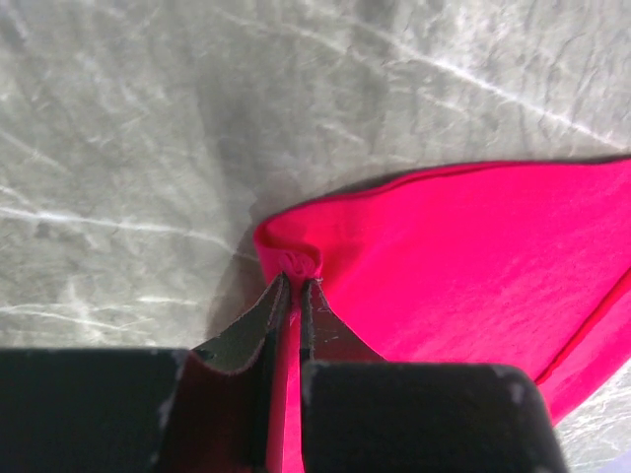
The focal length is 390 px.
Subtracting the depth of the point at (372, 396) from that of the point at (407, 198) gives 13.8 cm.
The camera sees the point at (61, 69) at a depth of 11.4 cm.
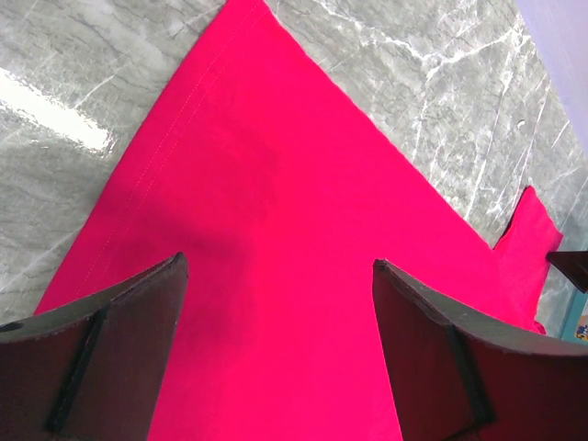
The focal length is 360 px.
Subtracting the depth of the point at (124, 341) from that of the point at (570, 57) gives 34.4 cm.
The camera sees the point at (152, 140) at a depth of 20.9 cm.
